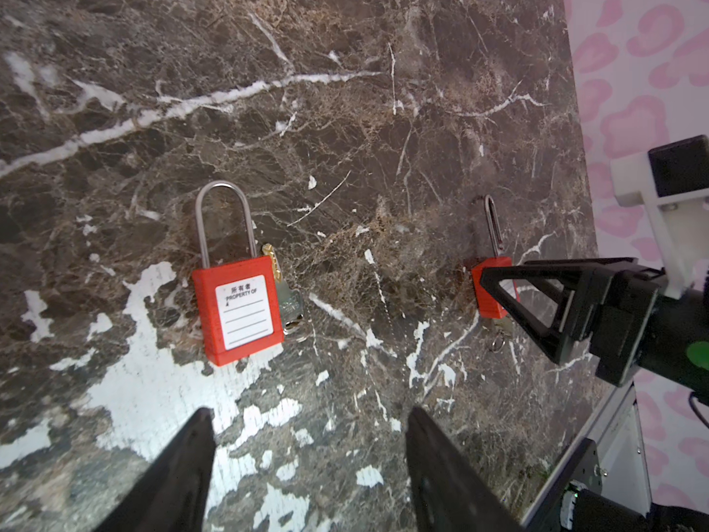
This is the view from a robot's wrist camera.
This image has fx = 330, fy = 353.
Toward the padlock at x=237, y=293, does the steel shackle at x=217, y=183 need to move up or down in the image?
a. down
b. up
a
Does the width of the padlock at x=237, y=293 fall short of 0.017 m?
a. No
b. Yes
a
